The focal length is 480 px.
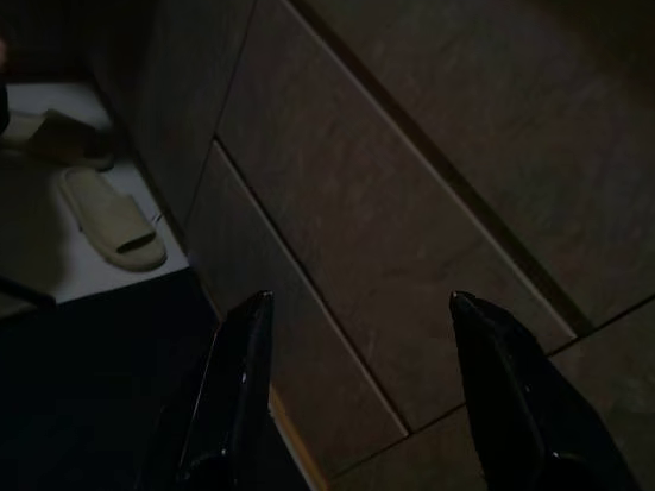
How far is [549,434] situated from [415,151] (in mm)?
374

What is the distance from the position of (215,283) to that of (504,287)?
544 mm

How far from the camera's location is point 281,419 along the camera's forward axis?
749 mm

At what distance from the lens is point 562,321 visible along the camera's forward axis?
0.361m

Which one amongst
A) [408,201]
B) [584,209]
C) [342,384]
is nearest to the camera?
[584,209]

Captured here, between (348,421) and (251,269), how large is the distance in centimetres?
24.9

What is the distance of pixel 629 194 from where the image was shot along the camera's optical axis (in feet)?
1.004

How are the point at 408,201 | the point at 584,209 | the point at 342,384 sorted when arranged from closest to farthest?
the point at 584,209, the point at 408,201, the point at 342,384

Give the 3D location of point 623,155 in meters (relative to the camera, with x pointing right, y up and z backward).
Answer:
(0.187, 0.057, -0.302)

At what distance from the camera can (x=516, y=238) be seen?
0.373m

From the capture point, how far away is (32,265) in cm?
80.3

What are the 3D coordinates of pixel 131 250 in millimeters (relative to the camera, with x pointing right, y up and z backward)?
(-355, -8, -859)

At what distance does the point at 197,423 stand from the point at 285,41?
1.682 ft

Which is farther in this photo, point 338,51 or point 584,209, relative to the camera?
point 338,51

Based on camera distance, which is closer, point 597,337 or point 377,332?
point 597,337

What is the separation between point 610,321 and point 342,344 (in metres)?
0.303

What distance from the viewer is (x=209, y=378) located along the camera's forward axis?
0.078 meters

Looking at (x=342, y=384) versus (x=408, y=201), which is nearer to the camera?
(x=408, y=201)

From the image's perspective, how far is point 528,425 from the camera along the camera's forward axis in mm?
72

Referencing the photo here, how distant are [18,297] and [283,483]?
1.671 feet

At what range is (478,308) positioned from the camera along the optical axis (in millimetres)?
99

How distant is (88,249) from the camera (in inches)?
33.61

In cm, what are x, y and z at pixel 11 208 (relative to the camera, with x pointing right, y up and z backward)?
(-54.4, 6.3, -81.0)
